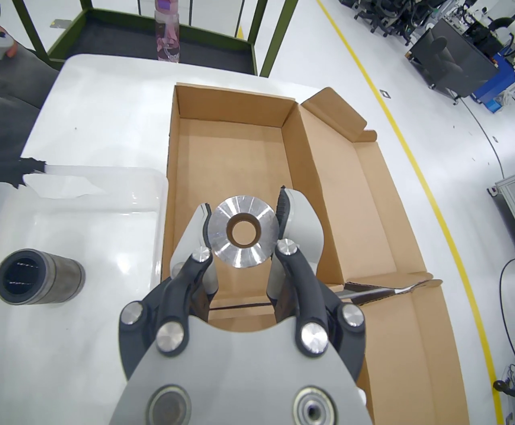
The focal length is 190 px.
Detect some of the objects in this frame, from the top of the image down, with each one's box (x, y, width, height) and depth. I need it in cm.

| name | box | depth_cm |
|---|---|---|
| clear plastic bottle | [155, 0, 25, 62] | 53.6 |
| black office chair | [354, 0, 56, 37] | 271.1 |
| green metal cart | [12, 0, 286, 77] | 64.5 |
| cardboard box | [163, 85, 305, 340] | 35.3 |
| white plastic bin | [0, 166, 168, 259] | 19.2 |

